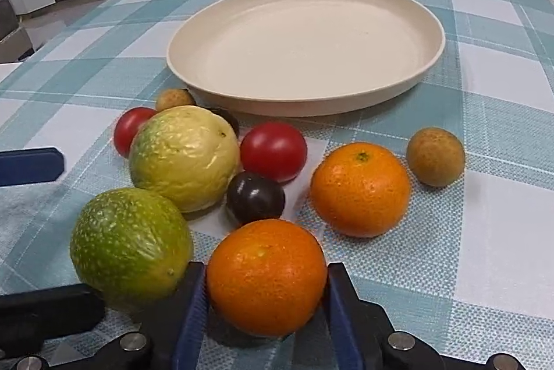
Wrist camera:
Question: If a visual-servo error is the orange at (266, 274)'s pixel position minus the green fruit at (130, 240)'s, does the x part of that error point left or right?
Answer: Right

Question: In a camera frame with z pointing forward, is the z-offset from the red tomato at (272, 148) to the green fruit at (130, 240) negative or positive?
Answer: Negative

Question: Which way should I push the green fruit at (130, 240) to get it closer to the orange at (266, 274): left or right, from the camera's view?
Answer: Right

